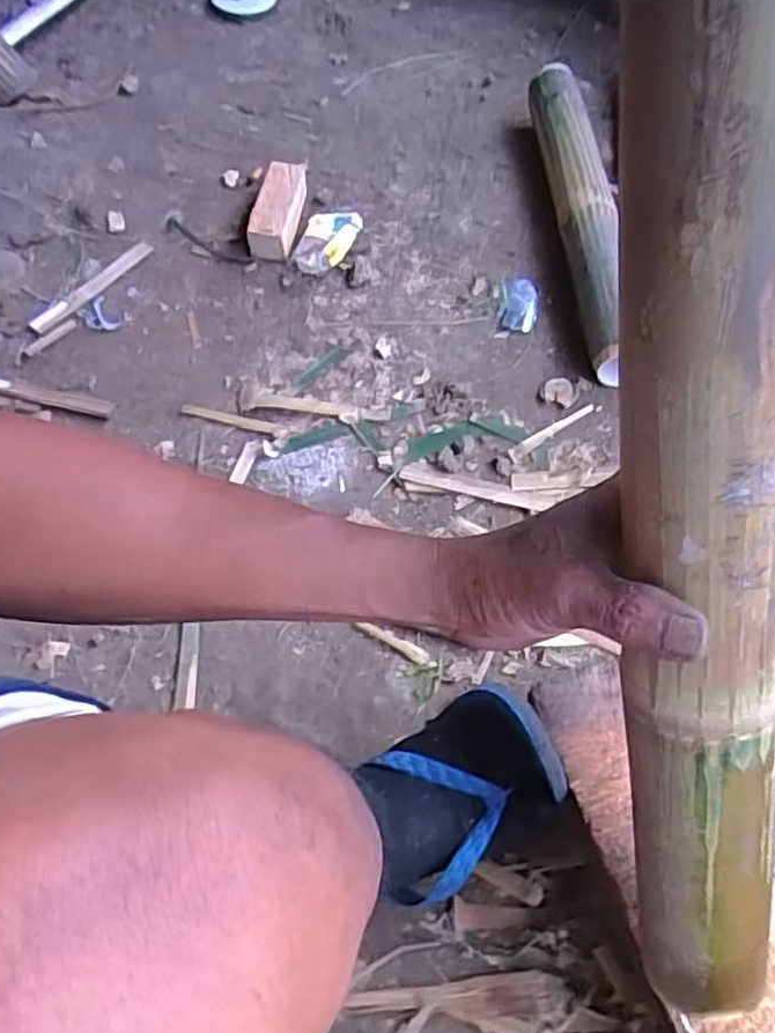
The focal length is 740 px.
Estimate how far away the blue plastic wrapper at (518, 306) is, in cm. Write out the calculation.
Opposite edges: (518, 278), (518, 333)
Real size ≈ 6.6 cm
Size in the image = 333 - 278 = 55 px
Depth = focal length * real size / size in the image = 740 * 6.6 / 55 = 88.8 cm
